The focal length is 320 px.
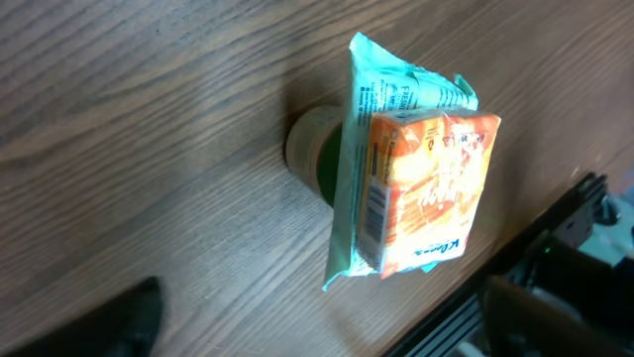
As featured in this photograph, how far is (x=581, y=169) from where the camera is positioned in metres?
0.44

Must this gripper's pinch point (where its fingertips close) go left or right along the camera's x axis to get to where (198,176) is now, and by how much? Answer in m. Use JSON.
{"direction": "left", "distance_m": 0.083}

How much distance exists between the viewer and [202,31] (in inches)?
7.91

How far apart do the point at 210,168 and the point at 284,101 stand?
72 mm

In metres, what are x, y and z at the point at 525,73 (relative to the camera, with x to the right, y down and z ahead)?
(0.218, -0.111, 0.335)

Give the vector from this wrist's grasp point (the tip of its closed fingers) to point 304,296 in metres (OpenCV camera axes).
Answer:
(-0.012, 0.074, 0.203)

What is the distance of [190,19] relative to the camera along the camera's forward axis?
0.20 metres

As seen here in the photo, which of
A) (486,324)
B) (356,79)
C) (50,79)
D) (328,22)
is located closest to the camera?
(486,324)

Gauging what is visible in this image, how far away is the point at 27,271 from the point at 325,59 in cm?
24.2

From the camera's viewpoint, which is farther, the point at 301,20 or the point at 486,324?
the point at 301,20

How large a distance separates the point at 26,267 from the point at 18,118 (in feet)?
0.30

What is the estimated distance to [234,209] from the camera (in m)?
0.24

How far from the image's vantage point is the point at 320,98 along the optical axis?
24.7 cm

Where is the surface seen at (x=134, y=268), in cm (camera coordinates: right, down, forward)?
(-13.0, 6.3, 22.6)

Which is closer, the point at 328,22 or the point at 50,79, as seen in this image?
the point at 50,79

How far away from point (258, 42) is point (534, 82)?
0.30 m

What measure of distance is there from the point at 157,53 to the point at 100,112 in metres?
0.05

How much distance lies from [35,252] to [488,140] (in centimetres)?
26.5

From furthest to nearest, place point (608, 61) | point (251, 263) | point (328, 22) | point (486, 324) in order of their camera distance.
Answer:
point (608, 61) → point (251, 263) → point (328, 22) → point (486, 324)

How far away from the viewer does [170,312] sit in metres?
0.25

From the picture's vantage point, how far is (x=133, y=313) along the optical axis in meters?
0.08

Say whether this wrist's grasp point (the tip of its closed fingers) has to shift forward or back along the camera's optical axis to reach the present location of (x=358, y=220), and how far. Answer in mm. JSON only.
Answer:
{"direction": "forward", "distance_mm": 64}

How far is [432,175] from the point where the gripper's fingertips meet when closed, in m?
0.07

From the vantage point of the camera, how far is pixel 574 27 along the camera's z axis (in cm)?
34.5

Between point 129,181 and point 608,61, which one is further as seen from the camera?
point 608,61

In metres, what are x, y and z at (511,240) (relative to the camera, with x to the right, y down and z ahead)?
(0.251, 0.079, 0.414)

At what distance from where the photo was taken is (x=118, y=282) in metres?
0.22
